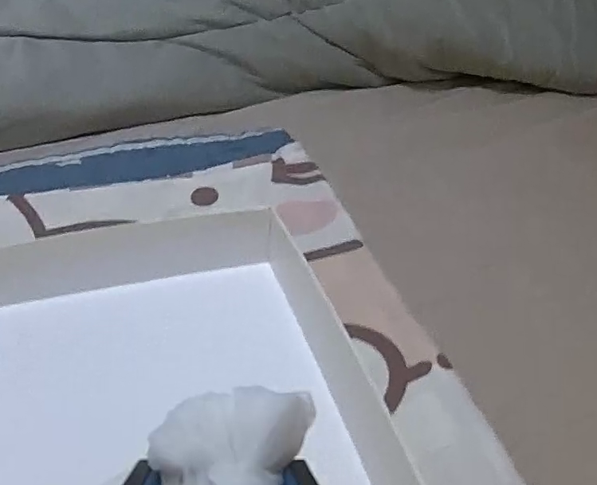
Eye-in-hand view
[request] Find the depth of the white cardboard tray located at (87, 244). Measure in cm. No need to be exact.
[reply] 41
[request] I'd like to know which is nearer the camera: the surface at (471, 162) or the surface at (501, 315).
[reply] surface at (501, 315)
[request] What's the 3D distance the white cardboard tray located at (87, 244) to the surface at (471, 162) (cm)? No need to be exact.
[reply] 43
[request] How far from the camera would you say the surface at (468, 265) is (cm)? No need to be exact.
[reply] 50
[request] Need depth of the surface at (208, 253) from the camera. Measure in cm. No need to be exact.
[reply] 45
